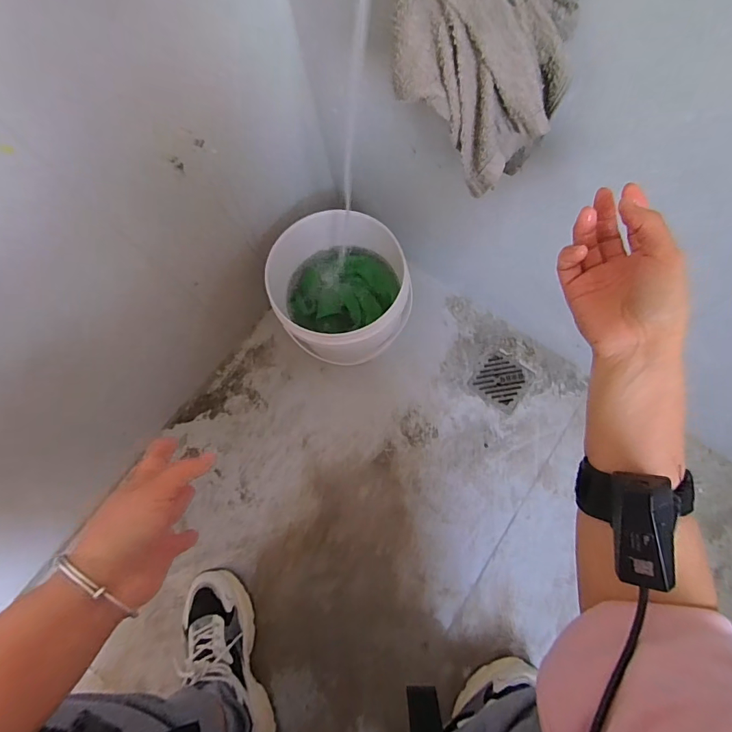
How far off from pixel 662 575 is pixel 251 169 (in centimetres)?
63.4

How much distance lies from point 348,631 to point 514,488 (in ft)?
1.154

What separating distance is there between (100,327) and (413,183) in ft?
1.511

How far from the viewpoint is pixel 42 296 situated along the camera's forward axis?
0.466 meters

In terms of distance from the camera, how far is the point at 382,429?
29.16 inches

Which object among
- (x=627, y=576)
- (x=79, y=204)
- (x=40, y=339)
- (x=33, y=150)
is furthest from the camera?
(x=40, y=339)

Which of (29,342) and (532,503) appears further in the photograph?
(532,503)

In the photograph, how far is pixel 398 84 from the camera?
13.85 inches

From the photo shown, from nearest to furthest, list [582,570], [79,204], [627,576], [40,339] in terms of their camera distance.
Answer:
[627,576] < [582,570] < [79,204] < [40,339]

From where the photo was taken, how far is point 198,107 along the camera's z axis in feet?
1.552

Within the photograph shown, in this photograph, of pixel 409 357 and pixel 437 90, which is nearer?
pixel 437 90

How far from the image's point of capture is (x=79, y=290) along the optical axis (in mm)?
497

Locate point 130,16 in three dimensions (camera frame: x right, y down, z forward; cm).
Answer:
(-20.4, -31.0, 37.9)

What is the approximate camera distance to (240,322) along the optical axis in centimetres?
79.6

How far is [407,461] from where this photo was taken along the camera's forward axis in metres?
0.721

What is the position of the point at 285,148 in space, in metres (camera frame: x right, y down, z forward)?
(-0.113, -0.322, 0.615)

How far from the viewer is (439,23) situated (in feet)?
1.013

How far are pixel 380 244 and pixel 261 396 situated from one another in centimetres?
35.0

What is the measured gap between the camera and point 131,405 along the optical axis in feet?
2.232

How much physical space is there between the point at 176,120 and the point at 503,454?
66.0 centimetres

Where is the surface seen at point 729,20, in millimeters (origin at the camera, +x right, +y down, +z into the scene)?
(245, -232, 248)

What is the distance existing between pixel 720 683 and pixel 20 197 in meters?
0.640
